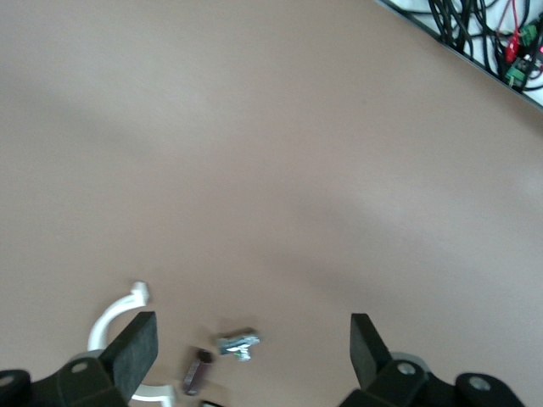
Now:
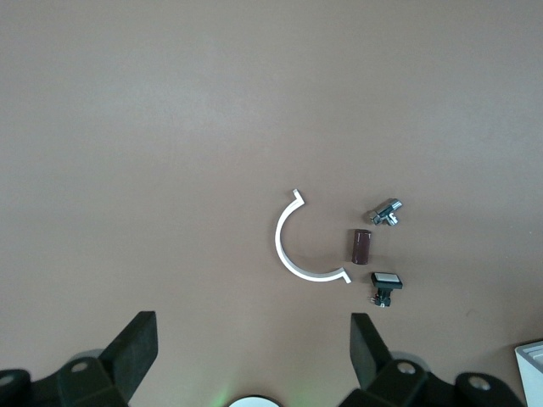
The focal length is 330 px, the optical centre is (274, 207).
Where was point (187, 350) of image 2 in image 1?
out of view
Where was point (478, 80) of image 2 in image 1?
[388, 237]
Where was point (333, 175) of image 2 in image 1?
[193, 280]
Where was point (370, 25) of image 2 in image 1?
[295, 130]
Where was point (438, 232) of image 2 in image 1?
[290, 379]
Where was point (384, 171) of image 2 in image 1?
[254, 297]
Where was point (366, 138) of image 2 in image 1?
[246, 253]
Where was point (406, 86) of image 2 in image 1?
[311, 214]
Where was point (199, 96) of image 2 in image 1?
[54, 124]
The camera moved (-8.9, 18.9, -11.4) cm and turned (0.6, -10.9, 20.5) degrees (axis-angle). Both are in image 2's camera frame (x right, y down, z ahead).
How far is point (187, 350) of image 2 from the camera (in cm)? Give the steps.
In image 1: out of view, so can't triangulate
Estimated depth ≈ 68.3 cm
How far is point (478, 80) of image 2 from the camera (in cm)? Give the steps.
In image 1: (388, 237)
Lens distortion: small
With the camera's turn undone = (388, 237) rotated by (-0.6, 10.9, -20.5) degrees = (467, 186)
Shift in y = 186 - 80 = 106 px
Pixels from centre = 186 - 207 = -21 px
Depth = (focal length × move down - pixels from centre × move ahead) / shift = (330 × 18.9 - (-21) × (-11.4)) / 106 = (6237 - 239.4) / 106 = 5997.6 / 106 = 56.6 cm
